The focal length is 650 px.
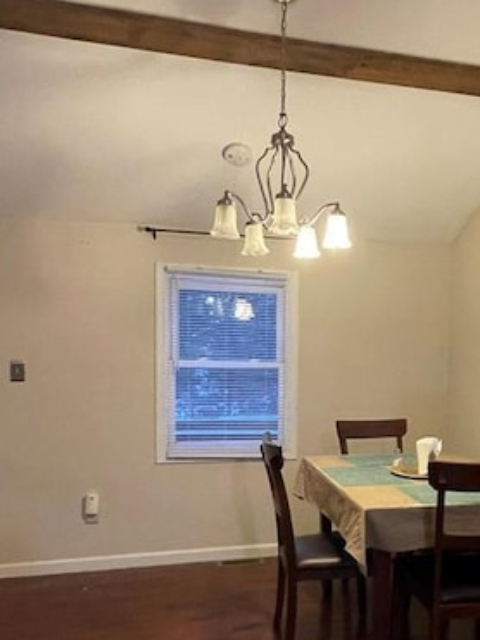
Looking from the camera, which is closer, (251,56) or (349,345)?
(251,56)

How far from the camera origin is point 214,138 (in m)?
3.60

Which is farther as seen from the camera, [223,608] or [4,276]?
[4,276]

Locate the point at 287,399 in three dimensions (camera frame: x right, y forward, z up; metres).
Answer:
(0.34, 4.31, -0.55)

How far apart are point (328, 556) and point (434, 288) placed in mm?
2302

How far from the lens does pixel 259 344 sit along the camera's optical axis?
14.3ft

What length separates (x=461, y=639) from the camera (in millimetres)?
2807

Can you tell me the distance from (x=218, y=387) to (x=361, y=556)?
84.8 inches

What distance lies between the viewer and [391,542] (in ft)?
7.43

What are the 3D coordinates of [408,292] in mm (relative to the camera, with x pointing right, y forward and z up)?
(1182, 4417, 176)

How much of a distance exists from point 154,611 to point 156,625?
0.18 metres

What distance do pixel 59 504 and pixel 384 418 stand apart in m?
2.16

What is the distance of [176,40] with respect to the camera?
117 inches

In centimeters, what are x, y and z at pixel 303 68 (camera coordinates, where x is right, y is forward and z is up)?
(31, 305, 110)

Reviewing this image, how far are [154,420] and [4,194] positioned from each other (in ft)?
5.00

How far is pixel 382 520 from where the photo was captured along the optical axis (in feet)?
7.46

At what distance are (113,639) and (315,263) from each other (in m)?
2.56

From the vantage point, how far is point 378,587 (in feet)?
7.71

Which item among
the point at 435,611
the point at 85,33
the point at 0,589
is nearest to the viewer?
the point at 435,611

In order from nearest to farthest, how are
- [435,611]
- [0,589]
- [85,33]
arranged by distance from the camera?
[435,611] → [85,33] → [0,589]

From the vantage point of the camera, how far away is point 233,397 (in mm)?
4327

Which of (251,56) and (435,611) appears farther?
(251,56)

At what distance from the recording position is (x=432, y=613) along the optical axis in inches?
86.9
